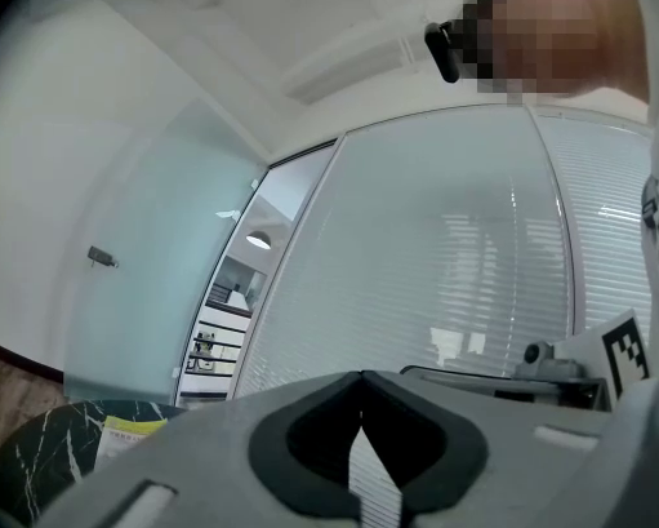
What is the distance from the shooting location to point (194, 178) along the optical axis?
1.304 metres

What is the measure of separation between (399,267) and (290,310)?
461mm

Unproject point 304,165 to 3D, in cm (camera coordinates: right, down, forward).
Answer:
(-21.9, -81.7, 157.1)

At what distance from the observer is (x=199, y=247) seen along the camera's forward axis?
1417 mm

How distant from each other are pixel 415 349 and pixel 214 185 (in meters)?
1.723

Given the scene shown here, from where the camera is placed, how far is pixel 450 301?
0.451m

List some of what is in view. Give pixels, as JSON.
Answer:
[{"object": "frosted glass wall", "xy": [143, 300]}, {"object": "white ceiling", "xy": [248, 30]}]

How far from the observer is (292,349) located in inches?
27.49

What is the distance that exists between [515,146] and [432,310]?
72.2 cm

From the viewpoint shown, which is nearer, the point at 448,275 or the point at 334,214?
the point at 448,275

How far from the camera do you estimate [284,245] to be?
967 mm

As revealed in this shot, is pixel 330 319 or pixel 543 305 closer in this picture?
pixel 543 305

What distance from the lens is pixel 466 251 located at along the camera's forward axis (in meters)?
0.477

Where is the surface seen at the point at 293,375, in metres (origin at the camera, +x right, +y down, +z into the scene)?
(-0.141, 0.397, 0.646)

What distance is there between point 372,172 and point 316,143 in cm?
70.8

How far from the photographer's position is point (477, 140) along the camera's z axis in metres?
0.592

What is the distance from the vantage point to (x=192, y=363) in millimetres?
1449

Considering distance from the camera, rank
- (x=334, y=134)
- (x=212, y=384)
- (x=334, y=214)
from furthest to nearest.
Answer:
(x=212, y=384)
(x=334, y=134)
(x=334, y=214)
